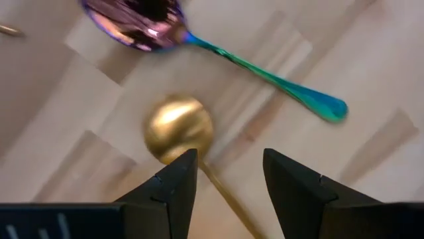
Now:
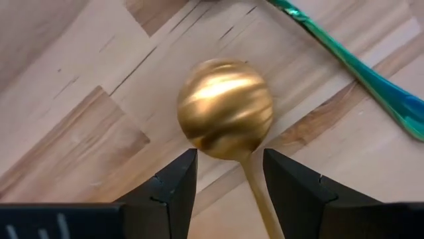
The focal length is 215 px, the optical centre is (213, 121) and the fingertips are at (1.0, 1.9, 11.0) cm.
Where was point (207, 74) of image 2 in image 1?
[161, 106]
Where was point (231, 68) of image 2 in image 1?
[178, 98]
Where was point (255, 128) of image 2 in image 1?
[204, 139]
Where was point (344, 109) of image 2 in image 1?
[274, 110]
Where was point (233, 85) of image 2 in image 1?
[182, 110]
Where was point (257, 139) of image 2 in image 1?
[206, 147]
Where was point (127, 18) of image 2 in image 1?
[99, 76]
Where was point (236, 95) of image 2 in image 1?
[186, 117]
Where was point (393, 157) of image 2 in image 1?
[318, 137]
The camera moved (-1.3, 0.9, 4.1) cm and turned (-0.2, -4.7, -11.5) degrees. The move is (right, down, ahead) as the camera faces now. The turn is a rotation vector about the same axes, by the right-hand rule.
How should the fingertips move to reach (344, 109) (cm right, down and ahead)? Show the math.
Same point in image 1: (274, 110)
Lens distortion: small
Without the rotation = (274, 110) rotated by (0.2, 4.7, 11.5) degrees = (295, 123)
Shift in x = 295 - 344 = -49 px
Pixels from centre = 295 - 213 = 82 px
Depth = (focal length * move right - pixels from centre * move ahead) / shift = (215 * (-1.3) - 82 * 4.1) / (-49) = (-279.5 - 336.2) / (-49) = -615.7 / (-49) = 12.6 cm
Right of the camera = (x - centre x) * depth / focal length = (344 - 213) * 12.6 / 215 = 7.7 cm
Down from the camera = (y - centre y) * depth / focal length = (109 - 121) * 12.6 / 215 = -0.7 cm
From the fingertips = (right, down, depth) - fingertips = (7.7, -0.7, 12.6) - (1.0, 1.9, 11.0) = (6.7, -2.6, 1.6) cm
Would the fingertips close on that exact spot? no
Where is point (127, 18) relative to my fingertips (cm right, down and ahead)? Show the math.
Same point in image 1: (99, 76)
Lens distortion: small
Without the rotation = (99, 76) rotated by (0.2, 4.7, 11.5) degrees = (131, 58)
Shift in y = 58 - 18 = 40 px
Pixels from centre = 58 - 121 = -63 px
Depth = (focal length * move down - pixels from centre * move ahead) / shift = (215 * 0.9 - (-63) * 4.1) / 40 = (193.5 - (-258.3)) / 40 = 451.8 / 40 = 11.3 cm
Right of the camera = (x - centre x) * depth / focal length = (127 - 213) * 11.3 / 215 = -4.5 cm
Down from the camera = (y - centre y) * depth / focal length = (18 - 121) * 11.3 / 215 = -5.4 cm
From the fingertips = (right, down, depth) - fingertips = (-4.5, -5.4, 11.3) - (1.0, 1.9, 11.0) = (-5.5, -7.3, 0.3) cm
Would the fingertips close on that exact spot? no
